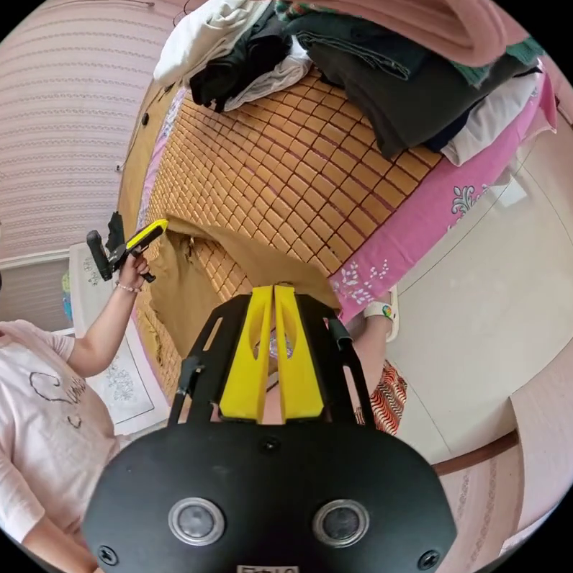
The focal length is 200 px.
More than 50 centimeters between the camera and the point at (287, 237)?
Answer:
No
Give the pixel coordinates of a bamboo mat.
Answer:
(270, 165)
